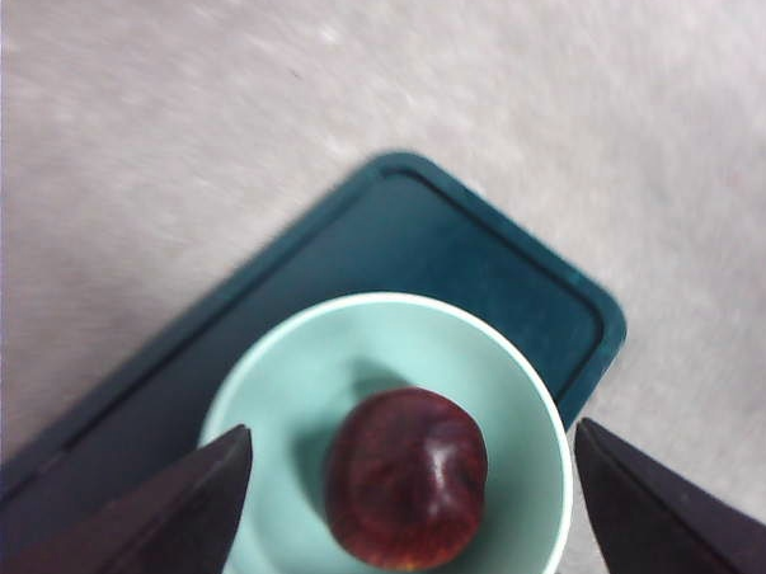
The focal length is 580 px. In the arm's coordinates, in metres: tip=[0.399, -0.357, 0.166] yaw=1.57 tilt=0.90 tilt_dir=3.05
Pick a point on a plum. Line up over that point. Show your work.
Plum: pixel (407, 495)
Where the gripper would land: (396, 509)
Error right in the picture: about 0.003 m
Error up in the picture: about 0.003 m
Picture right, in the arm's axes = (cos(yaw), sin(yaw)) = (cos(1.57), sin(1.57)) = (0.001, 1.000)
Picture up, in the arm's axes = (-sin(yaw), cos(yaw)) = (-1.000, 0.001)
Move = error right * picture right + error up * picture up = 0.003 * (0.001, 1.000) + 0.003 * (-1.000, 0.001) = (-0.003, 0.003) m
Target = tip + move = (0.399, -0.357) + (-0.003, 0.003) = (0.396, -0.354) m
Distance to move = sqrt((-0.003)^2 + 0.003^2) = 0.004 m
Lined up before moving (within 0.02 m)? 0.004 < 0.02, so yes
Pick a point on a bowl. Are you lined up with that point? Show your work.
Bowl: pixel (510, 413)
Where the gripper would land: (396, 509)
Error right in the picture: about 0.044 m
Error up in the picture: about 0.038 m
Picture right, in the arm's axes = (cos(yaw), sin(yaw)) = (cos(1.57), sin(1.57)) = (0.001, 1.000)
Picture up, in the arm's axes = (-sin(yaw), cos(yaw)) = (-1.000, 0.001)
Move = error right * picture right + error up * picture up = 0.044 * (0.001, 1.000) + 0.038 * (-1.000, 0.001) = (-0.038, 0.044) m
Target = tip + move = (0.399, -0.357) + (-0.038, 0.044) = (0.361, -0.313) m
Distance to move = sqrt((-0.038)^2 + 0.044^2) = 0.058 m
Lined up (within 0.02 m)? 0.058 >= 0.02, so no
